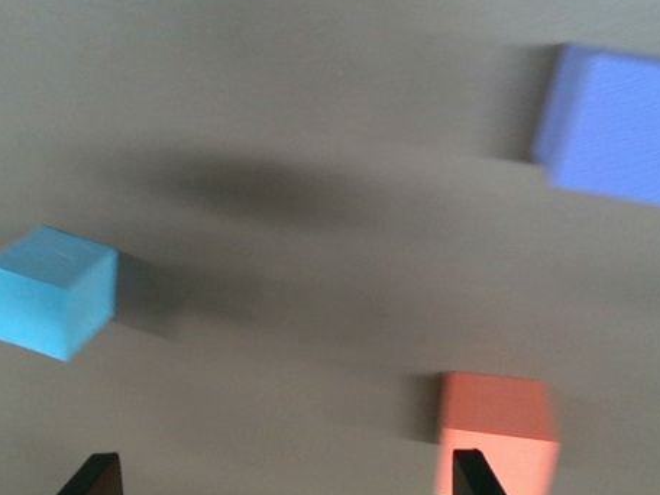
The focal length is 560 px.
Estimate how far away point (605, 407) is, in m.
0.384
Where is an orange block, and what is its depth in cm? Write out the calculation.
Position in the image: (497, 414)
Opposite edges: (440, 434), (558, 448)
Size in pixels = sqrt((558 - 440)^2 + (448 - 434)^2) = 119 px
Real size ≈ 6.9 cm
Distance = focal length * real size / size in pixels = 560 * 6.9 / 119 = 32.5 cm
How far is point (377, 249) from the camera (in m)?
0.365
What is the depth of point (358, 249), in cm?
36.7
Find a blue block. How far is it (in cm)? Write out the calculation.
Position in the image: (49, 284)
Opposite edges: (28, 348), (65, 233)
Size in pixels = sqrt((65 - 28)^2 + (348 - 233)^2) = 121 px
Real size ≈ 8.3 cm
Distance = focal length * real size / size in pixels = 560 * 8.3 / 121 = 38.4 cm
